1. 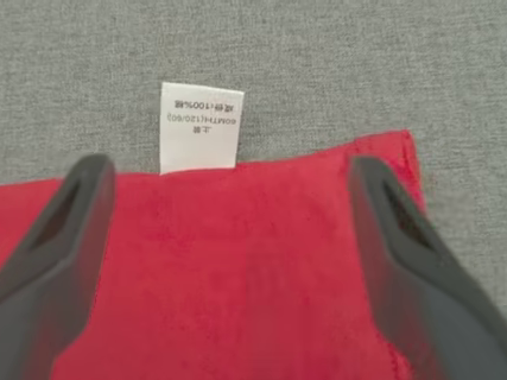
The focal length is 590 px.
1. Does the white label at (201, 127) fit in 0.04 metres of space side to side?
yes
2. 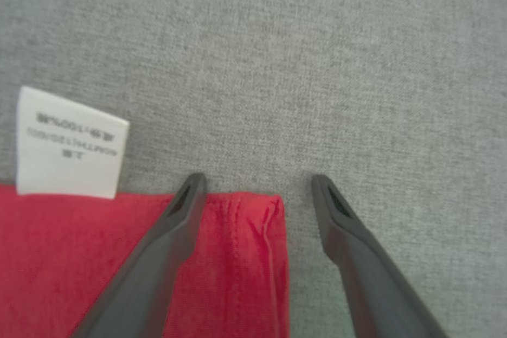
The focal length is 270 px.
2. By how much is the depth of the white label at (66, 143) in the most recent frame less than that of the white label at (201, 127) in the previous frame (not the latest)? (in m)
0.123
